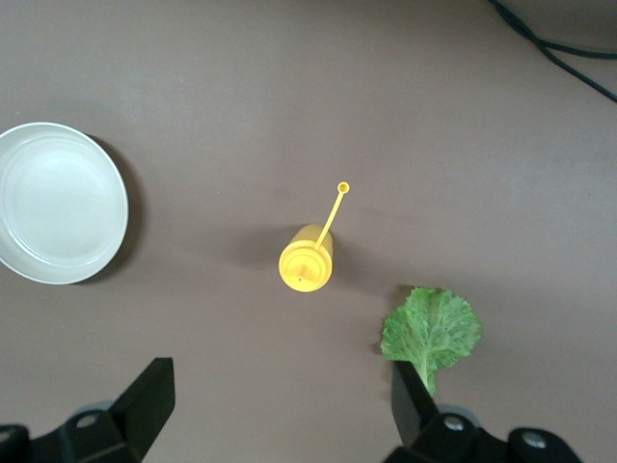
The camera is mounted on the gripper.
**closest to fingertips? the yellow squeeze bottle near 305,262 / the green lettuce leaf near 434,330**
yellow squeeze bottle

